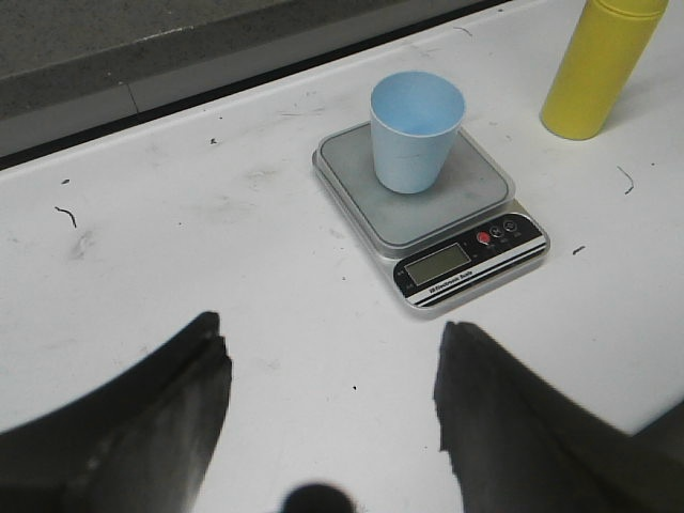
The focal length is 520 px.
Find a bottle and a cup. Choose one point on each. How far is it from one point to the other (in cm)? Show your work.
Bottle: pixel (613, 29), depth ≈ 45.2 cm
Cup: pixel (417, 106), depth ≈ 44.9 cm
Offset across the image ≈ 18.0 cm
Depth offset = 45.2 - 44.9 = 0.3 cm
Total distance = √(offset across the image² + depth offset²) = √(18.0² + 0.3²) = 18.0 cm
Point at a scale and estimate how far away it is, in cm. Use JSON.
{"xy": [447, 243], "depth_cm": 45.1}
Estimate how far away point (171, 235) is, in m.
0.481
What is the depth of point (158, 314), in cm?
43.4
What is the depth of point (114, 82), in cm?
51.4
